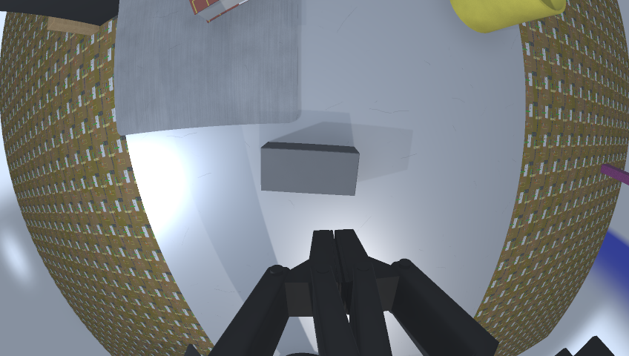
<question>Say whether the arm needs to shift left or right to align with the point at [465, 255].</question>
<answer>Right.</answer>
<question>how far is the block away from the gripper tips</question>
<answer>0.107 m.</answer>
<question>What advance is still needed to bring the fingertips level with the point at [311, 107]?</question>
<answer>0.136 m.</answer>
